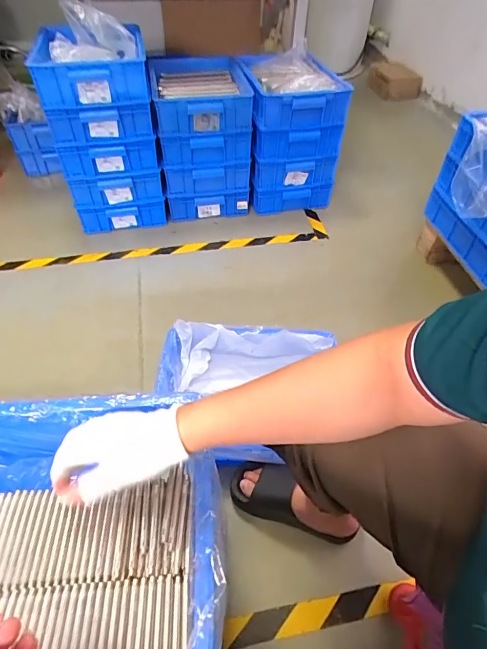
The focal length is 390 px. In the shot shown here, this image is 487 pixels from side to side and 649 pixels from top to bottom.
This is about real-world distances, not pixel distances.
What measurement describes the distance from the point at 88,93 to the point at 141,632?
44.68 inches

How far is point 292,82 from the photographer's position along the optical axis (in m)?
1.197

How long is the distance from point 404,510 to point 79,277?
1007 mm

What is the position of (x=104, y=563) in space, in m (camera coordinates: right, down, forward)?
(-0.134, 0.230, 0.380)

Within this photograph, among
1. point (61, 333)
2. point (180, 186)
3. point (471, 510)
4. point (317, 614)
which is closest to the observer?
point (471, 510)

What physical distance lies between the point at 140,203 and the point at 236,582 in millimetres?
1079

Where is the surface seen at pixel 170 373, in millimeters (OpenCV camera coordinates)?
(-161, 108, 873)

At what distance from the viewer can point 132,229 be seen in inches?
52.27

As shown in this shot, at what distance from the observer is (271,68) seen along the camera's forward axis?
1.272 meters

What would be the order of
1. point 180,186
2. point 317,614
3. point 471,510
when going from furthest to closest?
point 180,186, point 317,614, point 471,510

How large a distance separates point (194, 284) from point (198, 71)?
26.94 inches

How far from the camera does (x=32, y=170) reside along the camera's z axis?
1.505 meters

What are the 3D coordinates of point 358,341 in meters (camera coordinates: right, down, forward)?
(0.111, 0.017, 0.382)

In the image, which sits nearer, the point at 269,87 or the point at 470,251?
the point at 470,251

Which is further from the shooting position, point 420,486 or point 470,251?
point 470,251

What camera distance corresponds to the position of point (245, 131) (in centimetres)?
119.4

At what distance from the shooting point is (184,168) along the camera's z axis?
1.239m

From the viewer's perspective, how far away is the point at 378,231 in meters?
1.454

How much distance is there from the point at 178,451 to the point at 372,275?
111.6 centimetres

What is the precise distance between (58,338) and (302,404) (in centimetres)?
79.7

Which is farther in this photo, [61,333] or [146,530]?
[61,333]

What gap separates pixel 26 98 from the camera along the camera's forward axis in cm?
137.3

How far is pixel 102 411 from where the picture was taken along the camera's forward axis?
47.1cm
